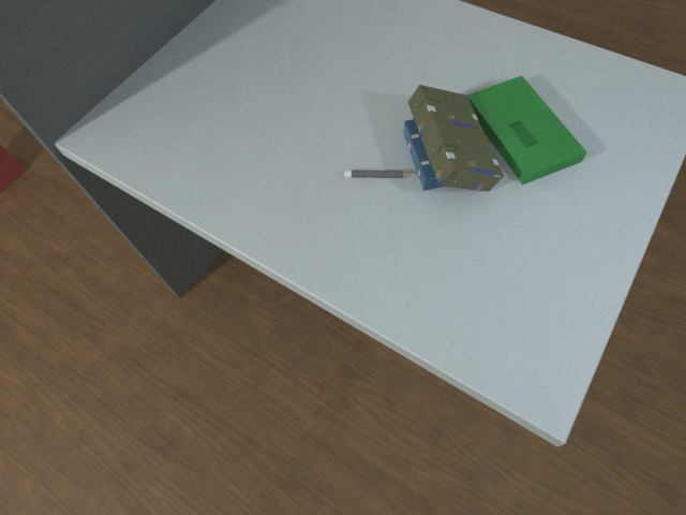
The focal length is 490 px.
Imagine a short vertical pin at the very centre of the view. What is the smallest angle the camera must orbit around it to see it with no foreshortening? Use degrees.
62 deg
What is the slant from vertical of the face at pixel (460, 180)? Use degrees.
0 deg
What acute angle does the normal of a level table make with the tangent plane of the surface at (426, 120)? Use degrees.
27 deg
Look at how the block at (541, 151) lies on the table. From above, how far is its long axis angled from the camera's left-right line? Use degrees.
68 deg
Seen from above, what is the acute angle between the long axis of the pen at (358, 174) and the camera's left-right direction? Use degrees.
3 deg
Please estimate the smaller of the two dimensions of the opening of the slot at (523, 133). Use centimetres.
2 cm
